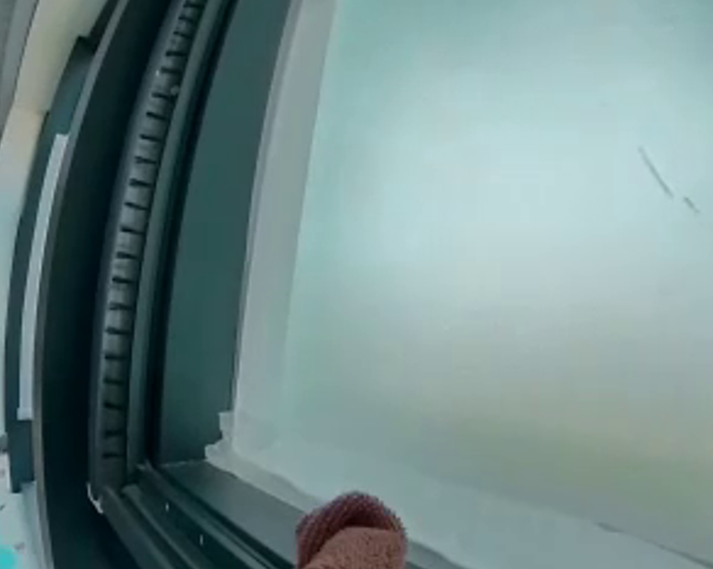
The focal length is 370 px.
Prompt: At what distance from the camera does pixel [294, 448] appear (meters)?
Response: 0.190 m

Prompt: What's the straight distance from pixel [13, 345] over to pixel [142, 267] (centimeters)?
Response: 187.0 cm

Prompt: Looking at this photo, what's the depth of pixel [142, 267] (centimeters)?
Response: 20.3 cm

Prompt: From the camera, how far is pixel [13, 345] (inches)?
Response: 53.0 in

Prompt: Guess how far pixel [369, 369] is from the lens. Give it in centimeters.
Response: 17.0 cm

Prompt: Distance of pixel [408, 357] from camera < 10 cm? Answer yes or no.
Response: No

